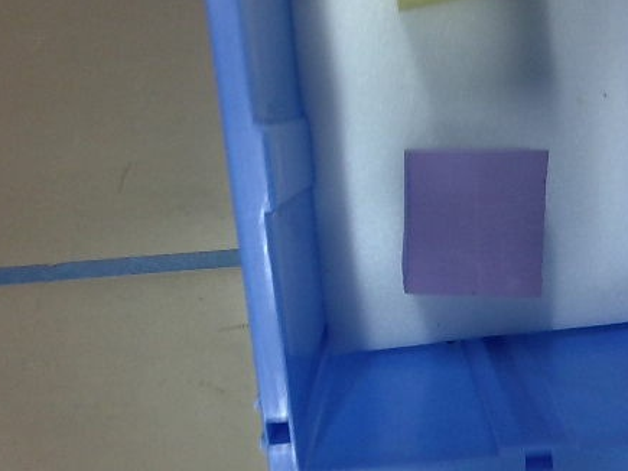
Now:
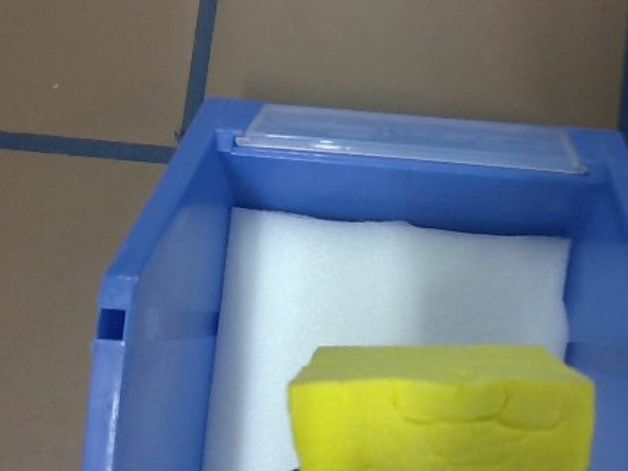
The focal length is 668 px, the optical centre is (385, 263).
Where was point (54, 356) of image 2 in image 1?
[125, 31]
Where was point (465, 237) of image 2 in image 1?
out of view
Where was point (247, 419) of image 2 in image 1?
[336, 44]
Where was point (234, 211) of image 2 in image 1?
out of view
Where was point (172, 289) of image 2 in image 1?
out of view
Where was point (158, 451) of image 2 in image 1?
[268, 47]
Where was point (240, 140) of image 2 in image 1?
out of view
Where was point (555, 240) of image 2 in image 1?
out of view
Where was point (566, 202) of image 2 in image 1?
out of view
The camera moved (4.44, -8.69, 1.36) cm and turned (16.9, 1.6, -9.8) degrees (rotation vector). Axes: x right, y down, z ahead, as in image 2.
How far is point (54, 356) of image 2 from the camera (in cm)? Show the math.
Same point in image 1: (125, 31)
Lens distortion: small
With the camera's turn undone = (125, 31) rotated by (-16.9, -1.6, 9.8) degrees = (145, 195)
Shift in y = 195 − 356 = -161 px
Pixels from centre = 195 − 263 = -68 px
Depth = (focal length × move down − pixels from centre × move ahead) ÷ shift = (668 × (-8.69) − (-68) × 1.36) ÷ (-161) = (-5804.92 − (-92.48)) ÷ (-161) = -5712.44 ÷ (-161) = 35.5 cm
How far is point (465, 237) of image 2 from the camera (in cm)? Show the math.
Same point in image 1: out of view, so can't triangulate
Estimated depth ≈ 33.1 cm
